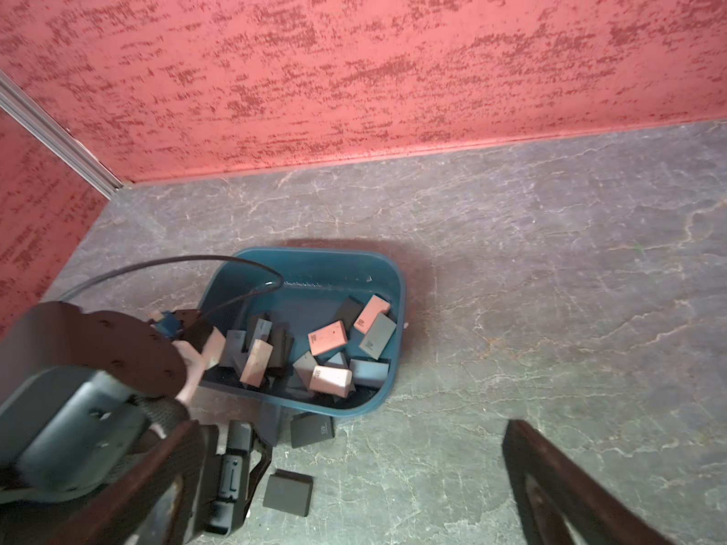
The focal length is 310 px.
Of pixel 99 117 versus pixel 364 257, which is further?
pixel 99 117

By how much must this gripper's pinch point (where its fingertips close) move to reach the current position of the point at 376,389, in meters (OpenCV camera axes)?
(0.017, 0.067, 0.232)

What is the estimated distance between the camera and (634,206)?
37.9 cm

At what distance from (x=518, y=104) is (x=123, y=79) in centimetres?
63.0

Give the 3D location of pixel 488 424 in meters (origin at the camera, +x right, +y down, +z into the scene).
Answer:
(0.119, 0.135, 0.300)

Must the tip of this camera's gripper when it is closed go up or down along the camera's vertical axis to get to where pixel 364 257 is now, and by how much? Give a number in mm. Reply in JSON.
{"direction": "up", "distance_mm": 66}

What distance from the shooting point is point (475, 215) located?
424mm

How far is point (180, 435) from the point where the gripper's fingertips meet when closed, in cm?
5.0

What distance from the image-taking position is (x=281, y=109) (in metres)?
0.50

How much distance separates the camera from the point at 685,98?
16.55 inches

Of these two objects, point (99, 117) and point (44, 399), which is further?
point (99, 117)

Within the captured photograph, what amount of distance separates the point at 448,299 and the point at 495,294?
0.172 feet

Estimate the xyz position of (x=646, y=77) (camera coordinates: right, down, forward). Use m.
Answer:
(0.364, -0.235, 0.404)

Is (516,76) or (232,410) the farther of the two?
(516,76)

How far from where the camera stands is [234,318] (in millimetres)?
407

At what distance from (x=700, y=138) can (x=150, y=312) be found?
795 mm

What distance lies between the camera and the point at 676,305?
31.7 centimetres

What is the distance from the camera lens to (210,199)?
0.57 metres

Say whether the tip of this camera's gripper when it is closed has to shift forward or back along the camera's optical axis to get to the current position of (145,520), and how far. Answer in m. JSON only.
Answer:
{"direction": "back", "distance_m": 0.024}

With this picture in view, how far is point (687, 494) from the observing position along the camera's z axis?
25.0cm

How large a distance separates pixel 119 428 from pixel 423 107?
49.3 centimetres

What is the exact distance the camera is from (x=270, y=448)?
298 mm

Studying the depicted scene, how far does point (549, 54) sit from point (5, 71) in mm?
869

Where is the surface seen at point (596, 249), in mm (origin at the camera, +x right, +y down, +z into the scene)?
(268, -25, 363)

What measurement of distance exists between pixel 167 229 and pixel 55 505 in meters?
0.50

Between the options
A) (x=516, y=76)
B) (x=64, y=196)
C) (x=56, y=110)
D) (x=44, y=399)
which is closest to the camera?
(x=44, y=399)

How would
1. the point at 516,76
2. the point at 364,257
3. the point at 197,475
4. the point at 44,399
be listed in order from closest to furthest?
the point at 197,475 < the point at 44,399 < the point at 364,257 < the point at 516,76
